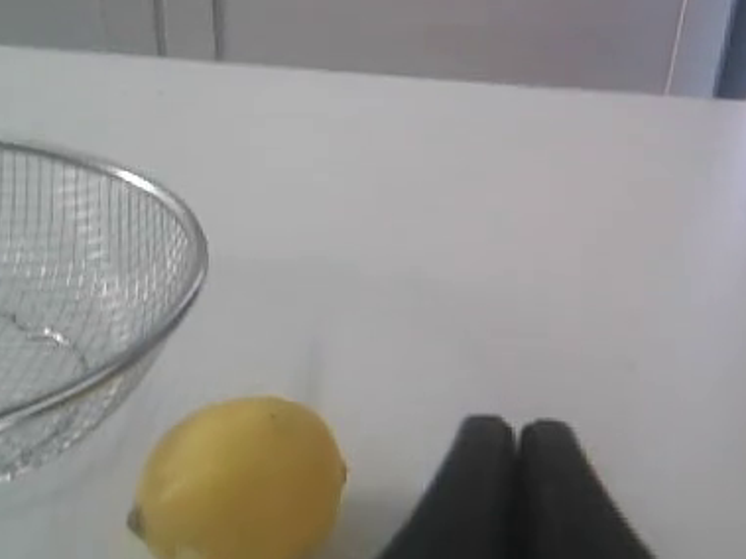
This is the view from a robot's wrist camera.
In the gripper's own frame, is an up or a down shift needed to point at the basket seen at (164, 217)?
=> Down
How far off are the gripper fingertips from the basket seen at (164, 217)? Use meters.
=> About 0.313 meters
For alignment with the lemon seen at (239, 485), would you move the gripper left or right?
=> Left
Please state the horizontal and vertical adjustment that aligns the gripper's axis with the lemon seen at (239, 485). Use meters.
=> Left: 0.082 meters / down: 0.097 meters
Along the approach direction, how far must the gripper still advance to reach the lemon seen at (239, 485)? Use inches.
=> About 5.7 inches
